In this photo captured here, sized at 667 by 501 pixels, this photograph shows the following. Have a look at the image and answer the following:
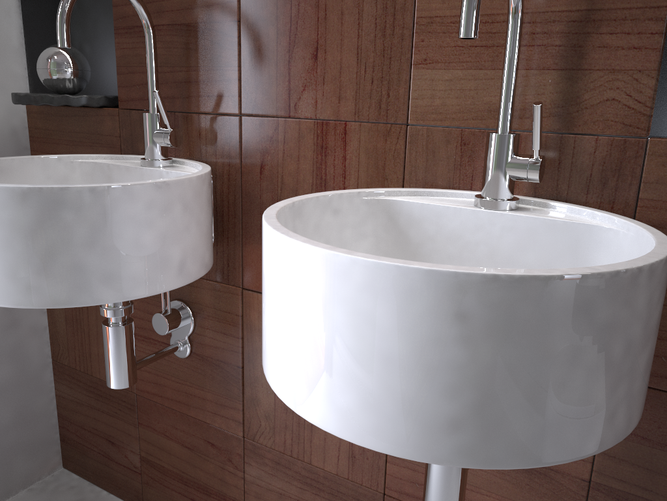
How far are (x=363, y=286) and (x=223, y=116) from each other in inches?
26.2

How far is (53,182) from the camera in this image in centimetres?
109

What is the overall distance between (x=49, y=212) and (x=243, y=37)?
0.44 m

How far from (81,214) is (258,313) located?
41cm

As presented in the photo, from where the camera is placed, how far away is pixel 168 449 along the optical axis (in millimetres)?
1305

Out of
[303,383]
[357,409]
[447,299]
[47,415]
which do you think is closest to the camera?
[447,299]

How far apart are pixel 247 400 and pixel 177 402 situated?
202mm

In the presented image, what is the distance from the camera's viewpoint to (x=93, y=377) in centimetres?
140

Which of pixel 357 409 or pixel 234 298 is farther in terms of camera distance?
pixel 234 298

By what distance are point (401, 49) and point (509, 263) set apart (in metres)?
0.35

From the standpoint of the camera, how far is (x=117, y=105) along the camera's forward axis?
4.00ft

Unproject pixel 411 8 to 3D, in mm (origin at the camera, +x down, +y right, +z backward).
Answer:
(-341, 111, -814)

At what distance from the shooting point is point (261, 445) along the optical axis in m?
1.15

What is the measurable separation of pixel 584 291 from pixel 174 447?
3.58 feet

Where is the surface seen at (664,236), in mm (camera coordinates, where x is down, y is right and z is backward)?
(-14, 324, -567)

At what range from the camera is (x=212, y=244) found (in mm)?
997

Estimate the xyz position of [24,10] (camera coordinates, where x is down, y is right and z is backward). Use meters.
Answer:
(-0.53, -0.68, -1.28)

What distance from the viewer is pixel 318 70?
2.98ft

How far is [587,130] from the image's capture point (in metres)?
0.73

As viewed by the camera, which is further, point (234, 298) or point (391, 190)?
point (234, 298)

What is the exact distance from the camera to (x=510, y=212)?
28.6 inches

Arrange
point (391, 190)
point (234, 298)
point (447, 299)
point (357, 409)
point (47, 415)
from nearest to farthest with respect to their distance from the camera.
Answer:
point (447, 299)
point (357, 409)
point (391, 190)
point (234, 298)
point (47, 415)

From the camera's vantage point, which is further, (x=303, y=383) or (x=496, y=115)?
(x=496, y=115)
